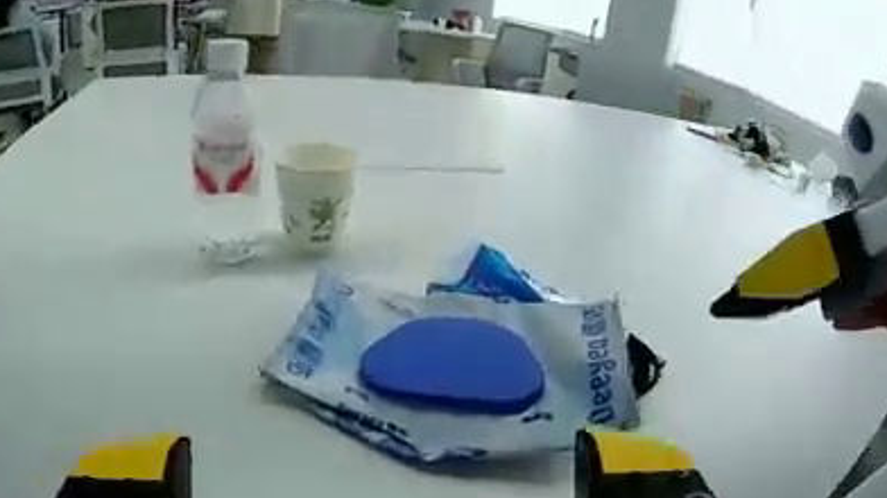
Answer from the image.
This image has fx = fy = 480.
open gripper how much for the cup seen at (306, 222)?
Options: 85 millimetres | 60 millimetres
60 millimetres

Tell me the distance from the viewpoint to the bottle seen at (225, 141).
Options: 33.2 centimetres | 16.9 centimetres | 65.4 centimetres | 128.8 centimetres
33.2 centimetres

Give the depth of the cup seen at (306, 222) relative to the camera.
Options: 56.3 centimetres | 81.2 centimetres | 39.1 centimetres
39.1 centimetres

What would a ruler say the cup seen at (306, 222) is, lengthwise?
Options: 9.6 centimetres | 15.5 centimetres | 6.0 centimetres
9.6 centimetres

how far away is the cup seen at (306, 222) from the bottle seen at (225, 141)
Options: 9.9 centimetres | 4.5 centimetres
9.9 centimetres

